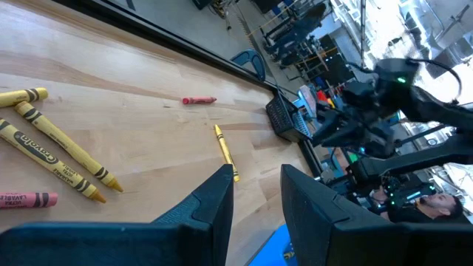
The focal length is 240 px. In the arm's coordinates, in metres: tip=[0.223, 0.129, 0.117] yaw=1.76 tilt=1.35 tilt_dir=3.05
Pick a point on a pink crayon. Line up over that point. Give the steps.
Pink crayon: pixel (12, 199)
Where the gripper would land: (98, 255)
Gap right in the image ≈ -0.063 m
Gap up in the image ≈ 0.008 m
Image right, in the arm's axes = (cos(yaw), sin(yaw)) = (cos(1.76), sin(1.76)) = (-0.188, 0.982)
Image up, in the arm's axes = (-sin(yaw), cos(yaw)) = (-0.982, -0.188)
Move = gap right × image right + gap up × image up = -0.063 × (-0.188, 0.982) + 0.008 × (-0.982, -0.188) = (0.004, -0.063) m
Goal = tip + move = (0.223, 0.129) + (0.004, -0.063) = (0.227, 0.066) m
Distance to move = √(0.004² + (-0.063)²) = 0.063 m
Lined up to begin with (within 0.02 m)? 0.063 ≥ 0.02, so no
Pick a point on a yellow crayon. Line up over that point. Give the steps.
Yellow crayon: pixel (25, 109)
Where the gripper would land: (98, 255)
Gap right in the image ≈ -0.093 m
Gap up in the image ≈ 0.065 m
Image right, in the arm's axes = (cos(yaw), sin(yaw)) = (cos(1.76), sin(1.76)) = (-0.188, 0.982)
Image up, in the arm's axes = (-sin(yaw), cos(yaw)) = (-0.982, -0.188)
Move = gap right × image right + gap up × image up = -0.093 × (-0.188, 0.982) + 0.065 × (-0.982, -0.188) = (-0.046, -0.104) m
Goal = tip + move = (0.223, 0.129) + (-0.046, -0.104) = (0.177, 0.025) m
Distance to move = √((-0.046)² + (-0.104)²) = 0.114 m
Lined up to begin with (within 0.02 m)? 0.114 ≥ 0.02, so no
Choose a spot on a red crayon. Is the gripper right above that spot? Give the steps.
Red crayon: pixel (197, 100)
Where the gripper would land: (98, 255)
Gap right in the image ≈ 0.042 m
Gap up in the image ≈ 0.241 m
Image right, in the arm's axes = (cos(yaw), sin(yaw)) = (cos(1.76), sin(1.76)) = (-0.188, 0.982)
Image up, in the arm's axes = (-sin(yaw), cos(yaw)) = (-0.982, -0.188)
Move = gap right × image right + gap up × image up = 0.042 × (-0.188, 0.982) + 0.241 × (-0.982, -0.188) = (-0.245, -0.004) m
Goal = tip + move = (0.223, 0.129) + (-0.245, -0.004) = (-0.022, 0.125) m
Distance to move = √((-0.245)² + (-0.004)²) = 0.245 m
Lined up (within 0.02 m)? 0.245 ≥ 0.02, so no
